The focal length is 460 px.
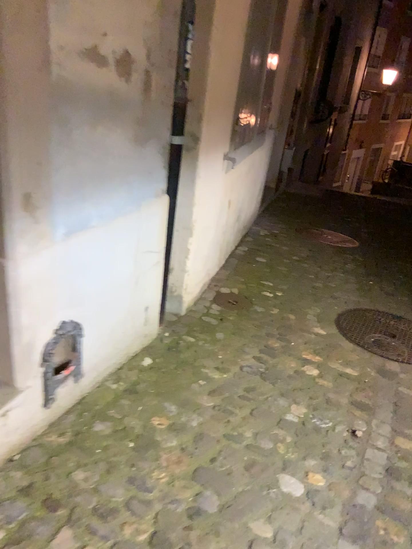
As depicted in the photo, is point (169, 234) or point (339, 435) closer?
point (339, 435)

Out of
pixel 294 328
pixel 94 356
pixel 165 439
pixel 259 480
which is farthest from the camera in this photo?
pixel 294 328

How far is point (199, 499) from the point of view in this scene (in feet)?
5.00

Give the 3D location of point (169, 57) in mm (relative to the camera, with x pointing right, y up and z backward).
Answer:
(-147, 867, -1872)

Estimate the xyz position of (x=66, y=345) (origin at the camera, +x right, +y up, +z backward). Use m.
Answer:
(-0.53, -0.29, -1.73)

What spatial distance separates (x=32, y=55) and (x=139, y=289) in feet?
3.98

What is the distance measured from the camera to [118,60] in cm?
155

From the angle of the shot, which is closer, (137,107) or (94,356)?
(137,107)

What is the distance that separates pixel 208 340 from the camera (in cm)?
253

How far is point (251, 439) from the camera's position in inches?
72.4

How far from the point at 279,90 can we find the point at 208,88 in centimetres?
278

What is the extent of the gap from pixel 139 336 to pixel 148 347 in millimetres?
76

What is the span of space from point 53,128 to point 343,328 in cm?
227

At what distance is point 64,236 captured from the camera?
1553mm

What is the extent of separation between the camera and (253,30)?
2912mm

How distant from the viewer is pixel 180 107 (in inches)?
81.7

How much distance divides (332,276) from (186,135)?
7.04ft

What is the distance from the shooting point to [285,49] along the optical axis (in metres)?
4.38

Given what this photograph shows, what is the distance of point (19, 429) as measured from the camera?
160 centimetres

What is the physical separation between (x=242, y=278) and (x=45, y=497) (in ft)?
7.53

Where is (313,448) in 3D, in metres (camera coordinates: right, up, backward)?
(0.44, -0.73, -1.86)

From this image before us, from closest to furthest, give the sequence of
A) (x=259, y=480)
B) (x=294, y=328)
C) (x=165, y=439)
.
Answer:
(x=259, y=480)
(x=165, y=439)
(x=294, y=328)

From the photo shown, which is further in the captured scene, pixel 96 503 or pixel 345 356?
pixel 345 356
